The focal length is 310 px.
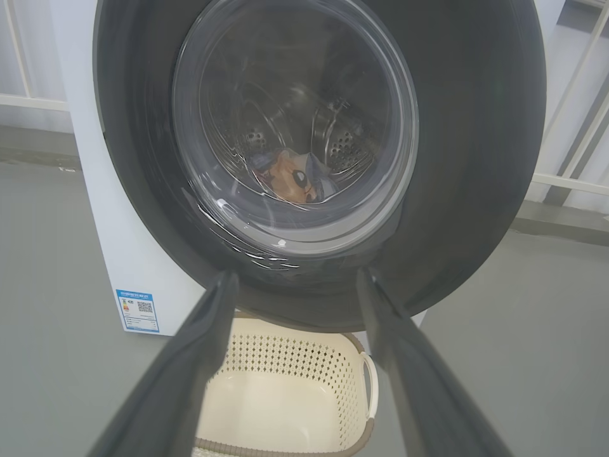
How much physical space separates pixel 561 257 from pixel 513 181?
1.12 m

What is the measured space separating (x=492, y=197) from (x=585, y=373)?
27.01 inches

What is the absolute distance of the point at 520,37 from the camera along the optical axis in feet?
0.70

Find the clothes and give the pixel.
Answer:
[290, 181]

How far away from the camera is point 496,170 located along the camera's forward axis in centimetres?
25.6

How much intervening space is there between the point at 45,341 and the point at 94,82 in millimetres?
508

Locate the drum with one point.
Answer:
(339, 140)

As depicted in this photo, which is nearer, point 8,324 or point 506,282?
point 8,324

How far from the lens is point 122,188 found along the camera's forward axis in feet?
1.42

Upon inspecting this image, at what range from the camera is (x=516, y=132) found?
236 millimetres

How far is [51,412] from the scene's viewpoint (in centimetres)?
46.4

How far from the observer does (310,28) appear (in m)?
0.35

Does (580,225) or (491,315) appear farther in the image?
(580,225)

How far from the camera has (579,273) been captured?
991 mm

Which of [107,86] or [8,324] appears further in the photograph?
[8,324]

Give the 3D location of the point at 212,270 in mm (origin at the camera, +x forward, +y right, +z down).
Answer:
(443, -132, 61)

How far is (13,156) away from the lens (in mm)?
982

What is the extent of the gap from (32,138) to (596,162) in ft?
7.14

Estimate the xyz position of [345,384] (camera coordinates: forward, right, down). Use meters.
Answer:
(0.520, 0.069, 0.264)
